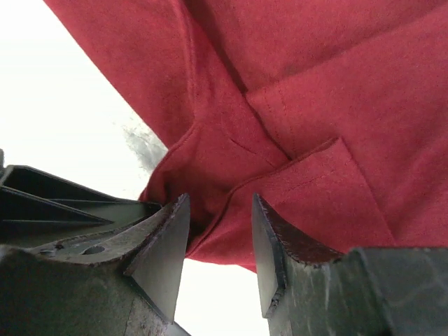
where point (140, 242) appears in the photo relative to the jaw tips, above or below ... below
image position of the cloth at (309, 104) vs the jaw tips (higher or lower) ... higher
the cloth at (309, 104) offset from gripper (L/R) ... right 4.2 cm
